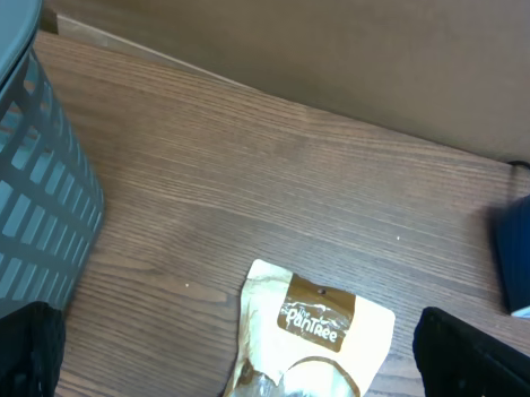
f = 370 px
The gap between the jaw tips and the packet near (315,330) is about 295 millimeters.
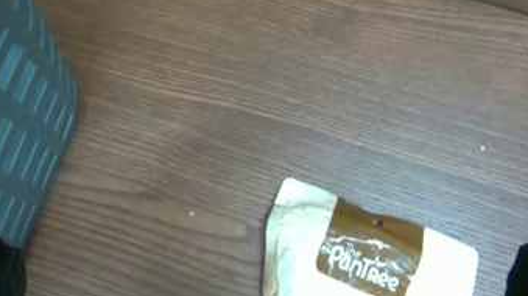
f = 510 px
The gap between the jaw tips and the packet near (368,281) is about 294 millimeters.
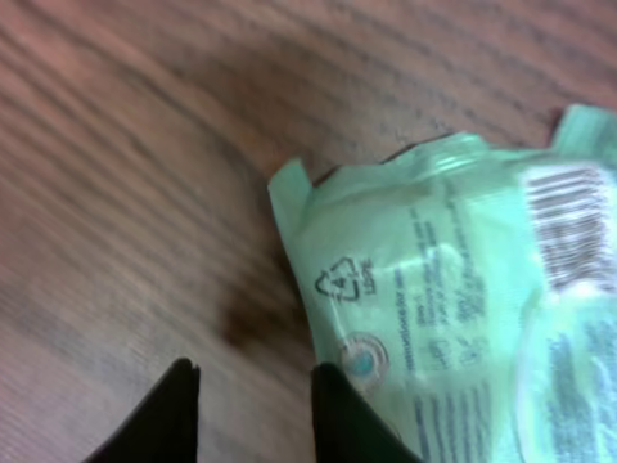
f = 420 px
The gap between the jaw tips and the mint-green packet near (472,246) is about 55 millimeters.
